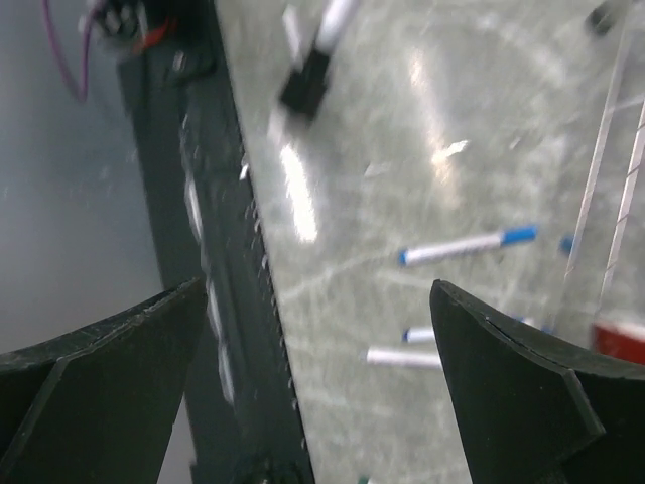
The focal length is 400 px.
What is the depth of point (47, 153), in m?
0.456
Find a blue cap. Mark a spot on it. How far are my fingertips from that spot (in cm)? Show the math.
Where the fingertips would meet: at (315, 289), depth ~ 14.9 cm
Blue cap: at (522, 234), depth ~ 35.5 cm
Forward = object depth - fingertip depth = 35.5 - 14.9 = 20.6 cm
Right of the fingertips ~ 17.9 cm
Down from the fingertips ~ -2.3 cm
Total distance = sqrt(forward**2 + right**2 + down**2) = sqrt(20.6**2 + 17.9**2 + (-2.3)**2) = 27.4 cm
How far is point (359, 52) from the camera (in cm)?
39.9
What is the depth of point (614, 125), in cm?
35.1
